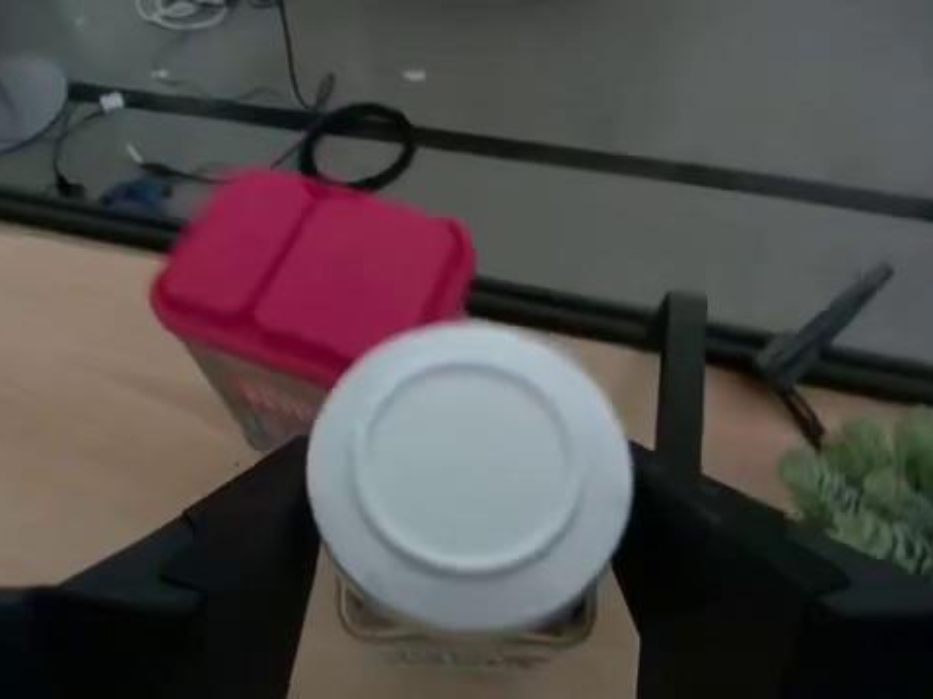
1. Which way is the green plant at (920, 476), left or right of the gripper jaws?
right
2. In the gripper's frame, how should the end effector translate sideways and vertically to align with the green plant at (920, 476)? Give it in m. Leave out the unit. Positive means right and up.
(0.177, -0.067)
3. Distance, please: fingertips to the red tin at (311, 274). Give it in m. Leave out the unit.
0.054
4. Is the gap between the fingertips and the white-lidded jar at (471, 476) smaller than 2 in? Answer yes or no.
yes
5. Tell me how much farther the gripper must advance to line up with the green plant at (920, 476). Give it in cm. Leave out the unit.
10.0
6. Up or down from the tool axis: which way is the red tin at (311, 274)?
up
